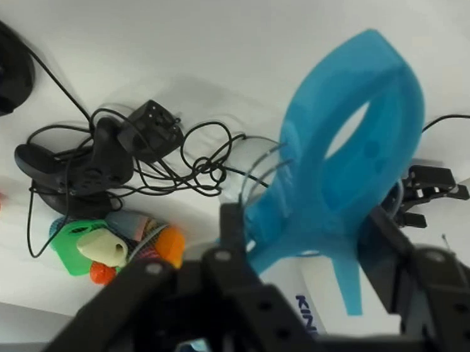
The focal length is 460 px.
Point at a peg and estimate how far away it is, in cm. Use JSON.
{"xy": [330, 188], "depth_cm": 15.4}
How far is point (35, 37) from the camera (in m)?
0.487
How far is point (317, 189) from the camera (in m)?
0.146
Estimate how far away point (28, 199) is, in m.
0.763
